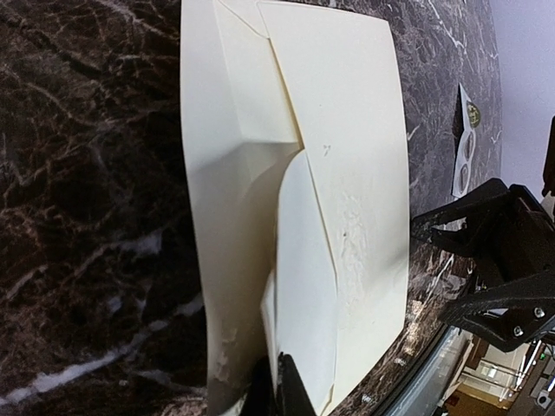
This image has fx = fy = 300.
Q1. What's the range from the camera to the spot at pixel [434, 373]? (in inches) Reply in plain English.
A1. The spot at pixel [434, 373] sits about 14.7 inches away.

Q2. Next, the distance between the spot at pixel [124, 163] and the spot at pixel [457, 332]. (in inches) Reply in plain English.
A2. Close to 22.2 inches.

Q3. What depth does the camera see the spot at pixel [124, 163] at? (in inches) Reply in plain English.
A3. It's about 2.6 inches away.

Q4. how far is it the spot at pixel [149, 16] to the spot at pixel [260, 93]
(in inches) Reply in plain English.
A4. About 1.6 inches apart.

